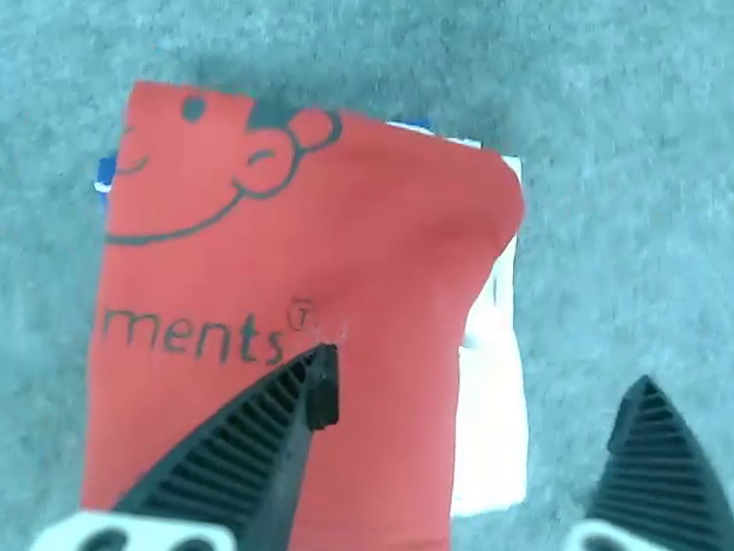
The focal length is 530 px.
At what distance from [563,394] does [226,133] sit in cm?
20.5

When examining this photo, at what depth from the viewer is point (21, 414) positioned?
229 mm

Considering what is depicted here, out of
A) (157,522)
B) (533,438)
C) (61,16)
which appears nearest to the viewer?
(157,522)

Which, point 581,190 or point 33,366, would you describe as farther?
point 581,190

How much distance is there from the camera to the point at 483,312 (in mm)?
207

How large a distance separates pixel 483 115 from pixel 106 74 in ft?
0.567

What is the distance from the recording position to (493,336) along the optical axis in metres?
0.208

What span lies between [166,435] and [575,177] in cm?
22.2

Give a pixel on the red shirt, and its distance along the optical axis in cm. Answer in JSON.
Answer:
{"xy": [262, 298], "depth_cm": 18.8}

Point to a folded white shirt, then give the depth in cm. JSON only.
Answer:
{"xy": [498, 426], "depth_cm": 20.8}

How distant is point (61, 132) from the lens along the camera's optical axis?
230 mm

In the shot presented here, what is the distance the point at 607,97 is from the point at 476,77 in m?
0.071

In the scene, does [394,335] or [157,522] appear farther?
[394,335]

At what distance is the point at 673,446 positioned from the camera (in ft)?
0.308

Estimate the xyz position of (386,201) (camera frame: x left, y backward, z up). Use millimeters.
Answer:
(-7, -188, 26)

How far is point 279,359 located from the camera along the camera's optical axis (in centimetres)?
18.9

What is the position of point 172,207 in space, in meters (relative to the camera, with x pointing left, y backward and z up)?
(0.069, -0.188, 0.024)

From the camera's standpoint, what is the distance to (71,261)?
0.231 m

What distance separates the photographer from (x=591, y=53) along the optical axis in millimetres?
268
